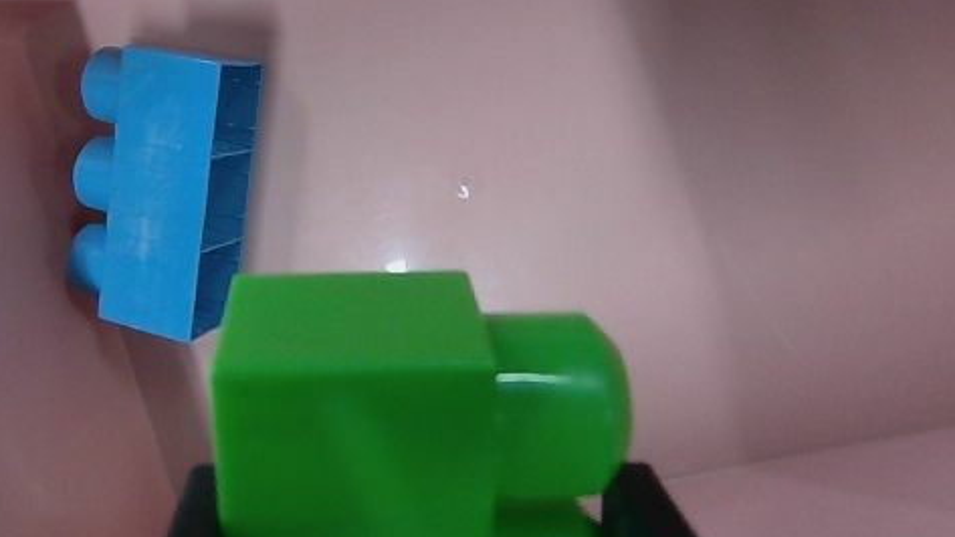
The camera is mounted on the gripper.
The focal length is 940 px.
To get the blue three-stud block at (168, 192) sharp after focusing on the green block at (366, 457), would the focus have to move closer in? no
Scanning the image from left to right, would you reach the blue three-stud block at (168, 192) after or before the gripper? before
If a portrait-mode effect kept the foreground crisp and blurred the background, which of the green block at (366, 457) or the blue three-stud block at (168, 192) would end up blurrier? the blue three-stud block
If the green block at (366, 457) were exchanged with the blue three-stud block at (168, 192), would the green block at (366, 457) have to travel leftward in the camera's view? yes
